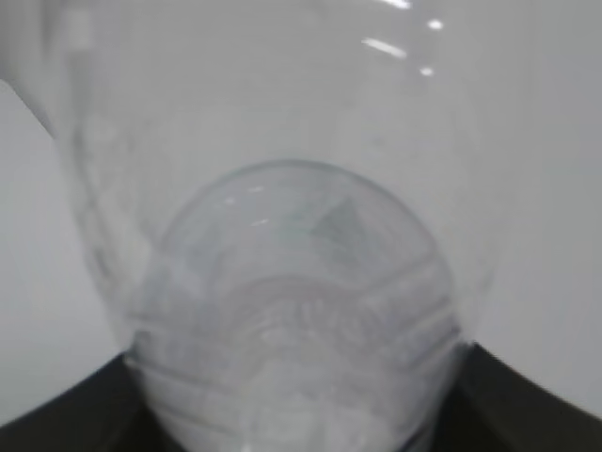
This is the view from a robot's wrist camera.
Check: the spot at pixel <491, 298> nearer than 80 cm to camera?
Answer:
yes
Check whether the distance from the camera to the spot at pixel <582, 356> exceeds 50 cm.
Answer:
no
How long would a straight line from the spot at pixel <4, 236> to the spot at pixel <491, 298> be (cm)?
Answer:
47.9 cm
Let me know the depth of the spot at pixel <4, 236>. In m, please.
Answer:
0.489 m
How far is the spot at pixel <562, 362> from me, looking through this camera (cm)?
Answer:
33.4 cm
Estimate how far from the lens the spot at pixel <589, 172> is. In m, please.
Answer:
0.318 m
